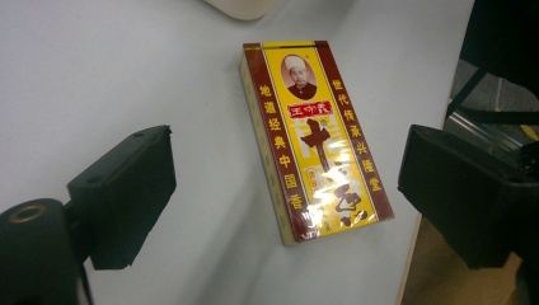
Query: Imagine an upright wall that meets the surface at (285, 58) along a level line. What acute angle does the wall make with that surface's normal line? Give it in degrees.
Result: roughly 1 degree
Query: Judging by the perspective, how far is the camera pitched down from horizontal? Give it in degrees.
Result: roughly 64 degrees
